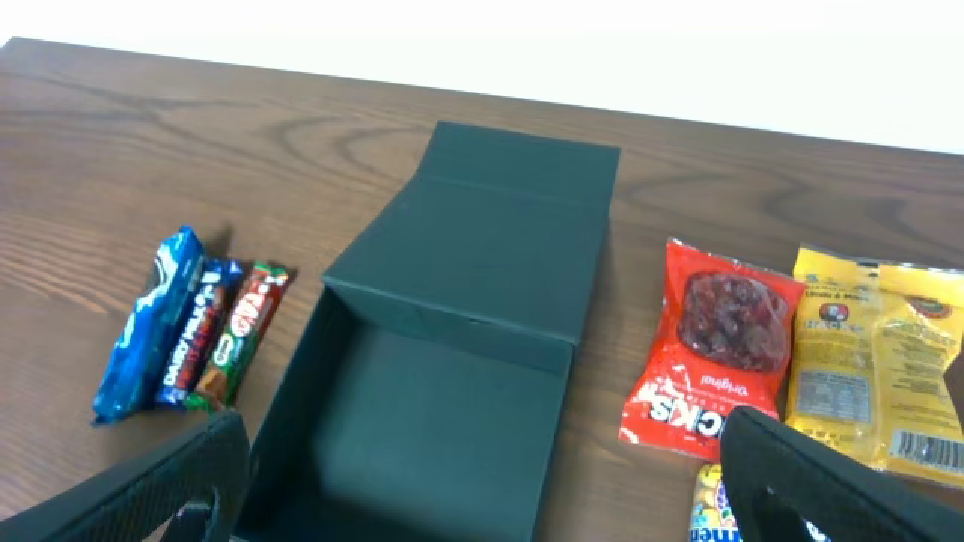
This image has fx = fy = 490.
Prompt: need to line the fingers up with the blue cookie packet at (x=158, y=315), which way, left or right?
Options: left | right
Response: left

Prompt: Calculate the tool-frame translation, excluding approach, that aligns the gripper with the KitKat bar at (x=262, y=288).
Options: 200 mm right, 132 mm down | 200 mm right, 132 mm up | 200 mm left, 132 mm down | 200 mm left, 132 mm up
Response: 200 mm left, 132 mm down

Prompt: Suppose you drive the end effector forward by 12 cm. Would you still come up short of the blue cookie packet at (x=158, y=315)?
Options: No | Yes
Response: Yes

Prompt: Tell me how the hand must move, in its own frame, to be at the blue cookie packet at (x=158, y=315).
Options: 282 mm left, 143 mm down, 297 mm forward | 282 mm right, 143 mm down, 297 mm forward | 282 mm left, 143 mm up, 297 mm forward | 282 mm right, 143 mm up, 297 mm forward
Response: 282 mm left, 143 mm down, 297 mm forward

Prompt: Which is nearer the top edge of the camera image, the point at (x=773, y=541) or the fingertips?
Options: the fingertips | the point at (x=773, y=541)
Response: the fingertips

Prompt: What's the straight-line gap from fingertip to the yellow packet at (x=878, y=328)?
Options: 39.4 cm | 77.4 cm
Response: 39.4 cm

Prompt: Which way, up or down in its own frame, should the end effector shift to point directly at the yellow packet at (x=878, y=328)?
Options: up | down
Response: down

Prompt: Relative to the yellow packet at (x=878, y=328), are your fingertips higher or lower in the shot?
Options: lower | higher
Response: lower

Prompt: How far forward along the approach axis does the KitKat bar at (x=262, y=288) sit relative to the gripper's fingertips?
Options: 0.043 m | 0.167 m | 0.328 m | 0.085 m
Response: 0.328 m

